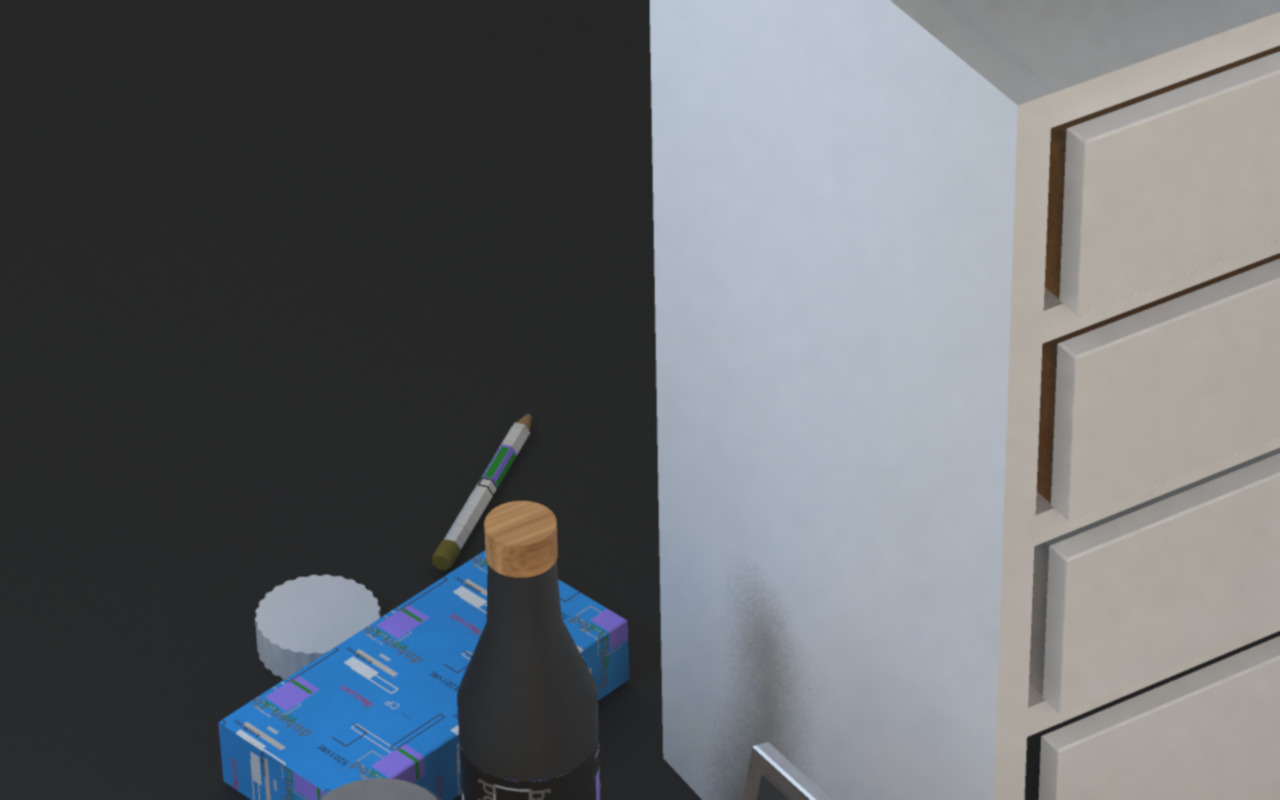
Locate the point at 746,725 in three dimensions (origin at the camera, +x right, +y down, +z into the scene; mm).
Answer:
(47, 144, 2217)

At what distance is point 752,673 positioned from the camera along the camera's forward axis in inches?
86.35

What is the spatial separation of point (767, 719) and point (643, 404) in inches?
14.37

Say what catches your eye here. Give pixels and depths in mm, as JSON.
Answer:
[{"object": "bottle", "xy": [526, 675], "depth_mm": 2103}, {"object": "cap", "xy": [310, 620], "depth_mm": 2365}]

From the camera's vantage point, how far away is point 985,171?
1.863 metres

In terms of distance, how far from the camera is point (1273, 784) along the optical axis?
2.102 meters

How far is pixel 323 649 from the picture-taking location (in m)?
2.348

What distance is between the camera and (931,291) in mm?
1931

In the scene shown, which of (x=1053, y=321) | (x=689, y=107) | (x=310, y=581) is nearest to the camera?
(x=1053, y=321)

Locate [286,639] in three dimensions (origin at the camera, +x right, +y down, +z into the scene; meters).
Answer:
(-0.166, 0.113, 2.354)

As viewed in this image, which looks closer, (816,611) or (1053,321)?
(1053,321)

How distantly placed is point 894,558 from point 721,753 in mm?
246

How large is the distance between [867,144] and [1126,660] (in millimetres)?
240

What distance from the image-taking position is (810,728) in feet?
7.084

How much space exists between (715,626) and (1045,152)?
1.405 ft

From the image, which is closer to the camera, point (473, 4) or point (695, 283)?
point (695, 283)

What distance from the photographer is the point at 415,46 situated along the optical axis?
9.185 feet

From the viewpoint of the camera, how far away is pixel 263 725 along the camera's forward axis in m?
2.277
